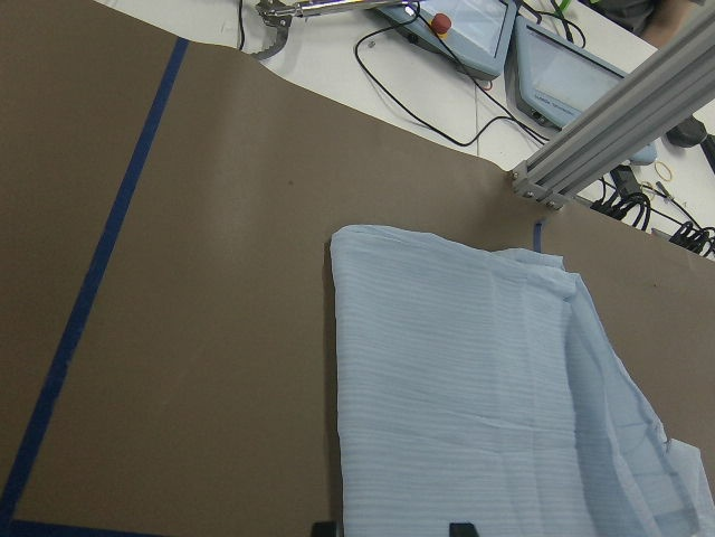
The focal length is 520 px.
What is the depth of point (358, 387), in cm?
39.8
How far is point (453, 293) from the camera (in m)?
0.481
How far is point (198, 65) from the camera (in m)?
0.465
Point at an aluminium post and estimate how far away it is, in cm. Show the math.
Position in the image: (613, 123)
Opposite edges: (610, 91), (654, 141)
Apparent size = sqrt((654 - 610)^2 + (141 - 91)^2) = 67 px
Physical size ≈ 6.3 cm
Depth = focal length * physical size / apparent size = 520 * 6.3 / 67 = 48.9 cm
